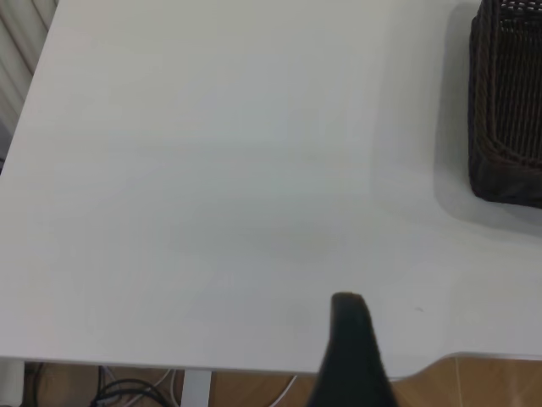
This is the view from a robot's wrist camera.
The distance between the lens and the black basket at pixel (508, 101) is 59.0 cm.
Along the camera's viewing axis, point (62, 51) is 61.5 cm out.
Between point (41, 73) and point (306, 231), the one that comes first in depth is point (306, 231).
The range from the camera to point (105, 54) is 61.5 cm.
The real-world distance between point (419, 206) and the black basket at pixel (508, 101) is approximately 17.3 cm.
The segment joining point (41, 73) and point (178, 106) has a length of 16.6 cm.
